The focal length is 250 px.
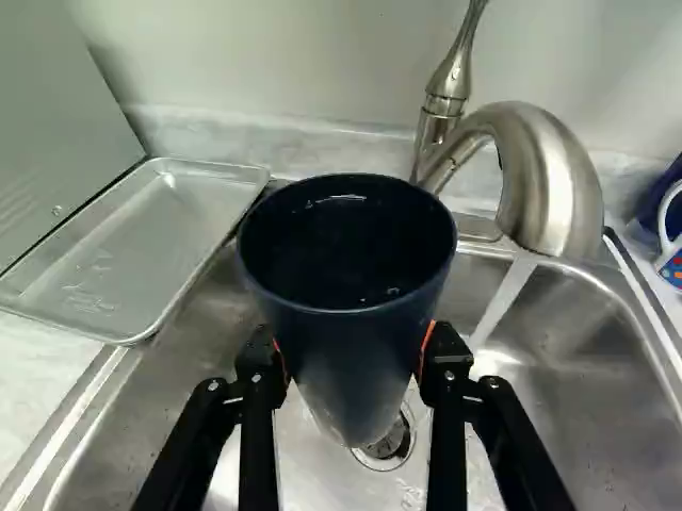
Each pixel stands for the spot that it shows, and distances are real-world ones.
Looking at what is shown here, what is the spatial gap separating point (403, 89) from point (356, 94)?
0.225 feet

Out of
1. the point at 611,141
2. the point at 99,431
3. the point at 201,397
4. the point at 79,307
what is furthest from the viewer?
the point at 611,141

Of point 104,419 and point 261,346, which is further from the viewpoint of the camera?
point 104,419

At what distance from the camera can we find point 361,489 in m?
0.360

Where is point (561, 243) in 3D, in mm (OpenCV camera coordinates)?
(103, -11, 124)

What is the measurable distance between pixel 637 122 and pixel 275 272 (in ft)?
1.728

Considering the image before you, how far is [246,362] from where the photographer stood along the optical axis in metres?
0.119

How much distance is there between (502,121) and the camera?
156mm

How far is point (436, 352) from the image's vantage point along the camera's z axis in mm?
124

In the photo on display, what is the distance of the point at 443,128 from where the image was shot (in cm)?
27.4

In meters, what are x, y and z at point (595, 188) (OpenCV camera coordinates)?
(0.123, -0.039, 0.126)

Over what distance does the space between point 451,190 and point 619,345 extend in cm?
30.4

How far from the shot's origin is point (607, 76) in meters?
0.306

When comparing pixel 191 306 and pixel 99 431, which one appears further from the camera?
pixel 191 306

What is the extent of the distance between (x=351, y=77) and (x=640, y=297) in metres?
0.487

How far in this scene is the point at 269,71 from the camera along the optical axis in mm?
377

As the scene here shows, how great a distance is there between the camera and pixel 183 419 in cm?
10.3

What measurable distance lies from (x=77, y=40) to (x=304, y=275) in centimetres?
48.6

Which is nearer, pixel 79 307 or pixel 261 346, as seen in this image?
pixel 261 346

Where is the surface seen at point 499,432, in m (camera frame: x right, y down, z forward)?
(0.060, 0.068, 0.102)

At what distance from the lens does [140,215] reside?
15.76 inches

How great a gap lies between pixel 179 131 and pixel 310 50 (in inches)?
10.67

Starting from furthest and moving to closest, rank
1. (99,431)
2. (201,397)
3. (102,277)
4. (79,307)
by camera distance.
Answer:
(102,277) > (79,307) > (99,431) > (201,397)
